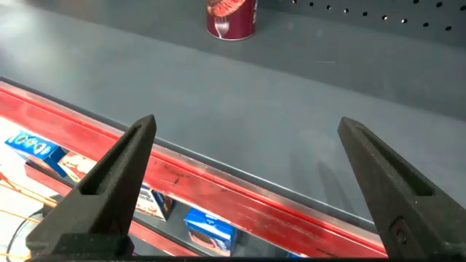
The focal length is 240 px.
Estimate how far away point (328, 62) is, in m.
0.238
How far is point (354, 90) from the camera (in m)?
0.212
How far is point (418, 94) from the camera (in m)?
0.206
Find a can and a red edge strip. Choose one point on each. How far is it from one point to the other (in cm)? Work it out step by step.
Can: at (230, 13), depth ≈ 26.4 cm
Red edge strip: at (259, 215), depth ≈ 16.2 cm
Gap in the image plane ≈ 19.0 cm
Depth gap = 26.4 - 16.2 = 10.2 cm
Straight-line distance = √(gap in the image plane² + depth gap²) = √(19.0² + 10.2²) = 21.6 cm
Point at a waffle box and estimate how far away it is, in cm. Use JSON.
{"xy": [212, 233], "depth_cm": 40.9}
